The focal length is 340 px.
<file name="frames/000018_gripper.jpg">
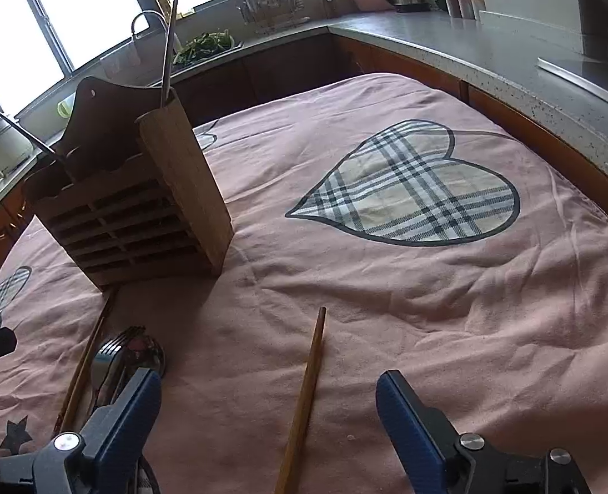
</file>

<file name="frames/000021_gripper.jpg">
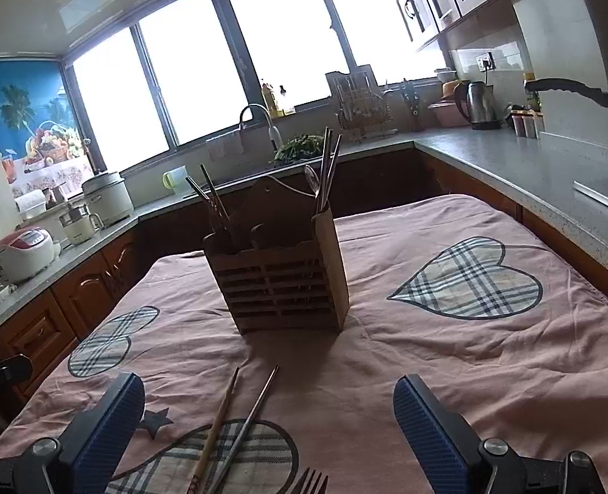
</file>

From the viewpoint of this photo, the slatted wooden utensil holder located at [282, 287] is 39.2 cm away.
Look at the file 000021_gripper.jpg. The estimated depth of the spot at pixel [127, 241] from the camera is 155.5 cm.
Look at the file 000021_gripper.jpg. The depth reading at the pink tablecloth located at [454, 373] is 27.1 cm.
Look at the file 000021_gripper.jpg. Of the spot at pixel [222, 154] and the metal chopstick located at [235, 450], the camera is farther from the spot at pixel [222, 154].
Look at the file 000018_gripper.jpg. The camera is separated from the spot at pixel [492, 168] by 27.0 cm.
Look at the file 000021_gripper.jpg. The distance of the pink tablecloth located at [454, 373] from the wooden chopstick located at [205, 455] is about 23.4 cm.
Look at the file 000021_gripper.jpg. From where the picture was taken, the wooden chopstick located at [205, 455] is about 25.2 cm away.
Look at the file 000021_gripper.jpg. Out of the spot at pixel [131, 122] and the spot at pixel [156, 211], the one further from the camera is the spot at pixel [131, 122].
